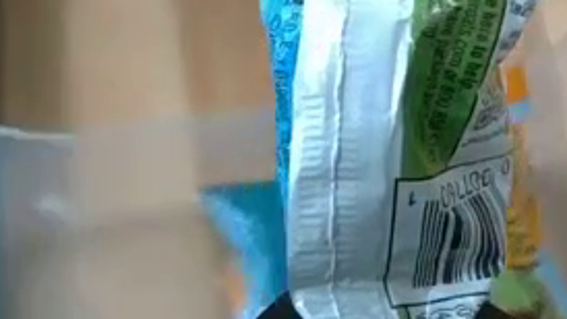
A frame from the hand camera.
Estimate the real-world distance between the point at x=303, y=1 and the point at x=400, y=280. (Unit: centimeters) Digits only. 4.0
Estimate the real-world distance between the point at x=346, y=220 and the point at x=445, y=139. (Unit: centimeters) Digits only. 1.7
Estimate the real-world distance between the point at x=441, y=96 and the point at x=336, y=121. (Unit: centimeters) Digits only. 1.4
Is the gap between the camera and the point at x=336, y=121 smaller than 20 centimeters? Yep.
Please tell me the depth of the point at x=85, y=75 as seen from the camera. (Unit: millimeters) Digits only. 235
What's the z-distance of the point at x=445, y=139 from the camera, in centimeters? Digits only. 8.9
